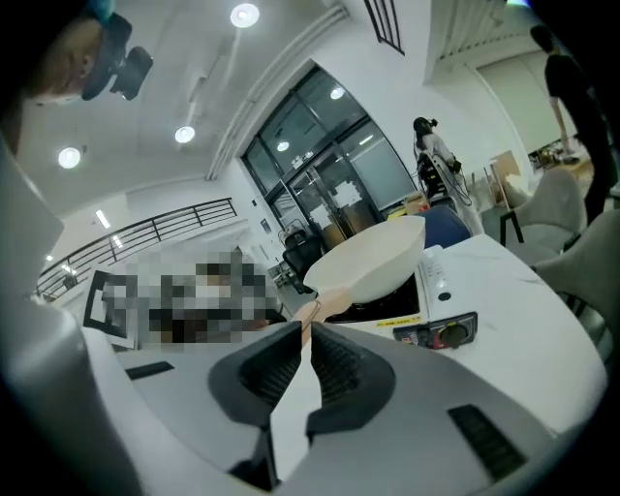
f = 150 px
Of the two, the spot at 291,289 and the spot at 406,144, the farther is the spot at 291,289.
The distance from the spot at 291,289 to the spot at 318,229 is 168cm.
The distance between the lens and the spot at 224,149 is 353cm.
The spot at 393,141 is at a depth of 194cm.
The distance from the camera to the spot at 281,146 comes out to 336cm.
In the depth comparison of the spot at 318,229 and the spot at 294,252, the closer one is the spot at 294,252.
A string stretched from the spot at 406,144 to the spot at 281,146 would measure 295cm.
